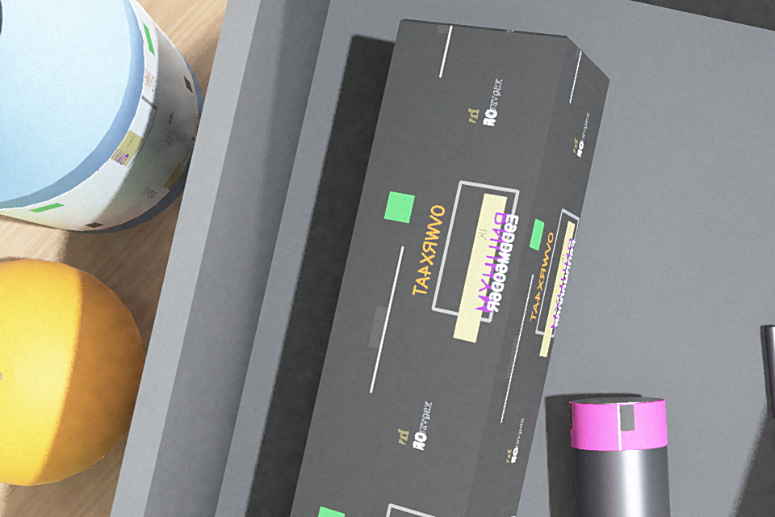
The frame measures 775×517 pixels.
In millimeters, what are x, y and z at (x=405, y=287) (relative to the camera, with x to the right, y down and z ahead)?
(5, 7, 316)

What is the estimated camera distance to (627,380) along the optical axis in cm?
35.7

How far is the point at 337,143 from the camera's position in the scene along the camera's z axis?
36.1cm

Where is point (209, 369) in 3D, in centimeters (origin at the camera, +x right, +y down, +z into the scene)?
(-4.1, 2.5, 28.5)

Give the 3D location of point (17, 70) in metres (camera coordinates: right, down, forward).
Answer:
(-0.072, -0.036, 0.243)

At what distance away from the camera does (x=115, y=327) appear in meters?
0.323

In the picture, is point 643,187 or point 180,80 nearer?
point 180,80

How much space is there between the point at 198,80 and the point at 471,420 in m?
0.134

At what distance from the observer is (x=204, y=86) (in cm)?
36.6

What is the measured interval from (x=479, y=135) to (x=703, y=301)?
92 mm

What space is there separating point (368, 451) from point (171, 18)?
14.3cm

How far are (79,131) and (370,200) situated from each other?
0.288 feet

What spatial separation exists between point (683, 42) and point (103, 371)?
0.187m

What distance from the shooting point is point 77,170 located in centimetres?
26.7

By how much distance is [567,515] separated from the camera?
1.166 feet

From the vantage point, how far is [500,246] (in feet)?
1.005

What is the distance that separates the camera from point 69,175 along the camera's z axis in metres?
0.266

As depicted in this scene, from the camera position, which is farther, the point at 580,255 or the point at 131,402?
the point at 580,255

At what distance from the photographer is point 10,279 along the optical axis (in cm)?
31.8

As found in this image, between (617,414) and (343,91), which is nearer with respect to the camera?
(617,414)

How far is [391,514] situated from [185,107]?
118 millimetres
